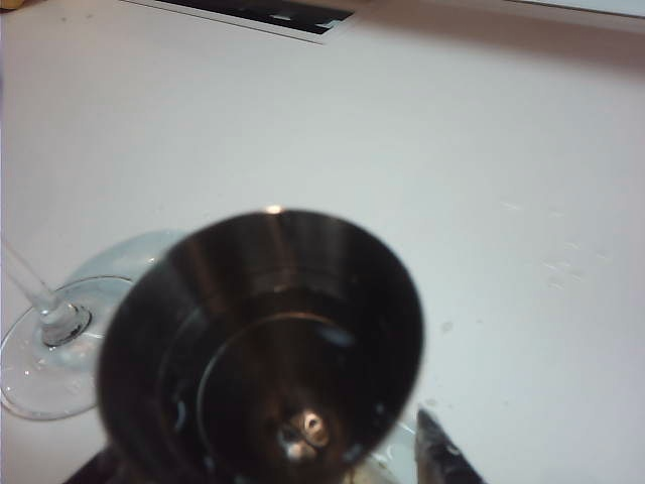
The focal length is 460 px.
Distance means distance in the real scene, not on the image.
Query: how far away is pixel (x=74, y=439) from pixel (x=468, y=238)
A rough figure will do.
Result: 19 cm
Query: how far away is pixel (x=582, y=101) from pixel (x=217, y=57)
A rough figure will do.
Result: 30 cm
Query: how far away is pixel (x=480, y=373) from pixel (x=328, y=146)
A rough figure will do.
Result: 18 cm
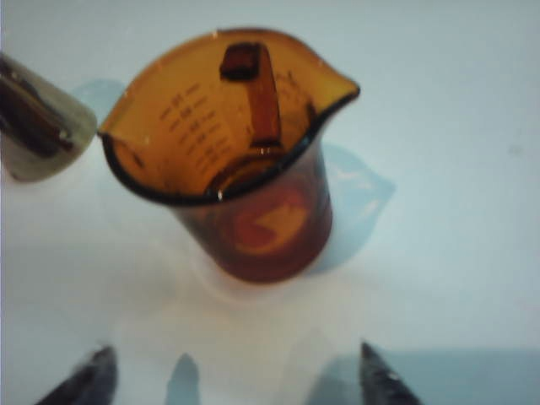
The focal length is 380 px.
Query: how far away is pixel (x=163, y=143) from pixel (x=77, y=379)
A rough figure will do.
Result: 7 cm
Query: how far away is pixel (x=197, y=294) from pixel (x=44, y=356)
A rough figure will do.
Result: 6 cm
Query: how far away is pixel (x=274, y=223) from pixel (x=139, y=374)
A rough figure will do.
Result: 7 cm
